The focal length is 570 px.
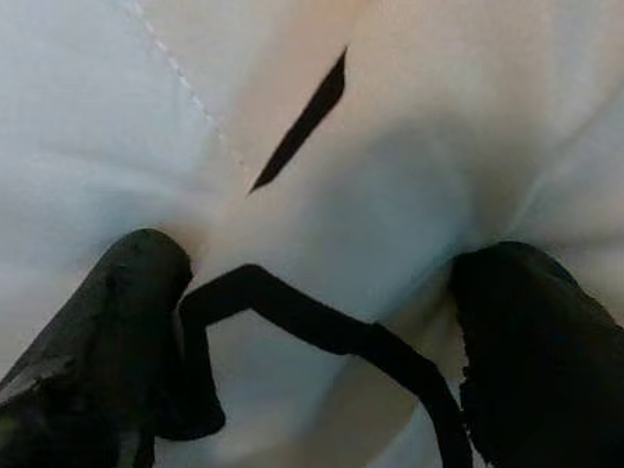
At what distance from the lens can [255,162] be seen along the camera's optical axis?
8.9 centimetres

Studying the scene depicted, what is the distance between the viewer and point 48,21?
0.255 feet

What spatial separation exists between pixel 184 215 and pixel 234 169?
0.012m

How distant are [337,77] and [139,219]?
4.3 cm

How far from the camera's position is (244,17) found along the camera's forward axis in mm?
81

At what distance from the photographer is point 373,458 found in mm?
101

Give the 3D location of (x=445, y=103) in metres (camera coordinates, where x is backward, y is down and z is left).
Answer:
(-0.071, -0.016, -0.017)

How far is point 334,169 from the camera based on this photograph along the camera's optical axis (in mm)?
74

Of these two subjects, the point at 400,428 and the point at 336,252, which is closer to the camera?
the point at 336,252

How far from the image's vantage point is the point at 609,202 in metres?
0.087

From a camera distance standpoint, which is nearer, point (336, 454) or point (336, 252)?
point (336, 252)

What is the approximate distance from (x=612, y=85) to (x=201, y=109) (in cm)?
5.8

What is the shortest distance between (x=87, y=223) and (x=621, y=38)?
0.083 metres

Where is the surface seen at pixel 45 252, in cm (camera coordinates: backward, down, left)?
(-9.5, 0.3, 4.6)

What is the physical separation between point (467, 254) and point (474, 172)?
17 millimetres

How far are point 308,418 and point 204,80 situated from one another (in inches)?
2.25

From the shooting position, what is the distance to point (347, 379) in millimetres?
91

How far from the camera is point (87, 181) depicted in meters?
0.090

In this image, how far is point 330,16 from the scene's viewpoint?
7.8cm

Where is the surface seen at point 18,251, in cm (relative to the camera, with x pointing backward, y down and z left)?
(-9.4, 0.3, 5.1)
